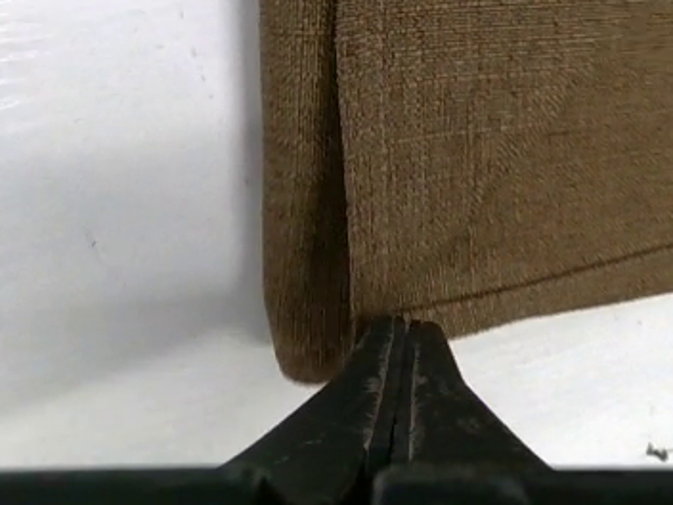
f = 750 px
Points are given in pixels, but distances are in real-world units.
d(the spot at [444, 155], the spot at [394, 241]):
2.1 cm
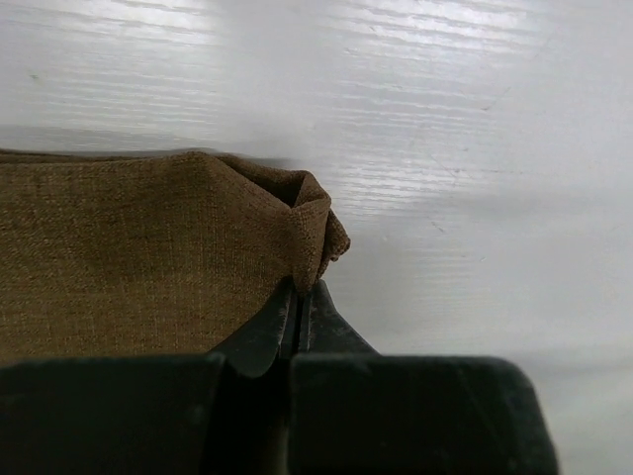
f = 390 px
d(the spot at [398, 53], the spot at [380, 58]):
0.6 cm
